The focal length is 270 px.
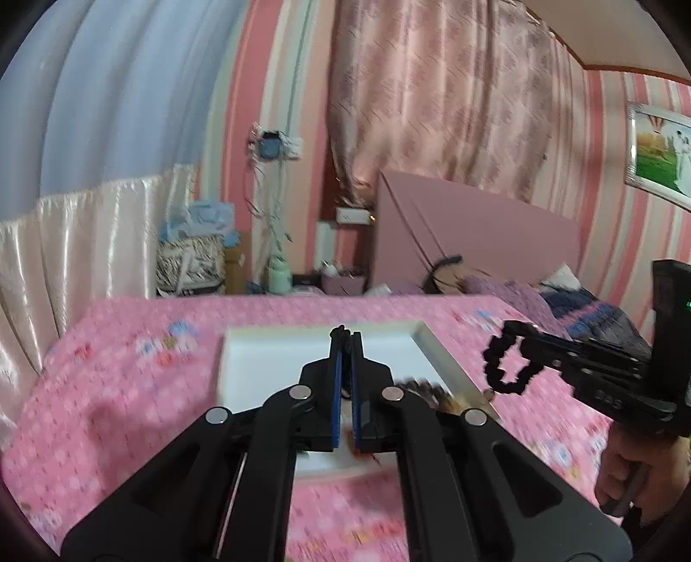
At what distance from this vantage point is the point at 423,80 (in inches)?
37.66

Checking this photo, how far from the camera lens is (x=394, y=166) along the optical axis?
44.50 inches

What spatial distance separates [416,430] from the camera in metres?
0.060

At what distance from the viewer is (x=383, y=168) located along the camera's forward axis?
112.9cm

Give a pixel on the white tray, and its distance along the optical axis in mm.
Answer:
(242, 354), 363 mm

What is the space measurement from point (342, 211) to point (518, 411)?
1.012 metres

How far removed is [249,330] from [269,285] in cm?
80.6

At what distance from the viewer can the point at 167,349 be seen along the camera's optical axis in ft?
1.060

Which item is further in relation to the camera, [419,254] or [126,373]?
[419,254]

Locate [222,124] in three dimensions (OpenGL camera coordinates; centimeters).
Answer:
(-50.4, 61.7, -89.2)

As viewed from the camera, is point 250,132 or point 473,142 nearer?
point 250,132

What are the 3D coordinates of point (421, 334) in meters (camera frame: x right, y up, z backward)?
(0.135, -0.105, -0.451)

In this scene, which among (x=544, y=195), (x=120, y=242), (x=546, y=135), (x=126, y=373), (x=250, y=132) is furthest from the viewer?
(x=544, y=195)

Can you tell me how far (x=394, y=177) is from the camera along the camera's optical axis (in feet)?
3.603

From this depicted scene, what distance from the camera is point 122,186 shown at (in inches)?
16.09

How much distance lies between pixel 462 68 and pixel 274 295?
144.4cm

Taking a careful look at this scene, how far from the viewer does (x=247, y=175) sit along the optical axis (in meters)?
1.011

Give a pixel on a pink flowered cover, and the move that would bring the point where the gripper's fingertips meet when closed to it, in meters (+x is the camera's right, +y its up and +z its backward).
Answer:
[130, 388], offset (-0.276, -0.112, -0.107)

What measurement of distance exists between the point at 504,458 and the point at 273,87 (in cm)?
121.3

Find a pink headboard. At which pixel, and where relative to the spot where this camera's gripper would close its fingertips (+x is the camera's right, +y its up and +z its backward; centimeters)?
(475, 242), offset (68.8, 20.4, -115.9)
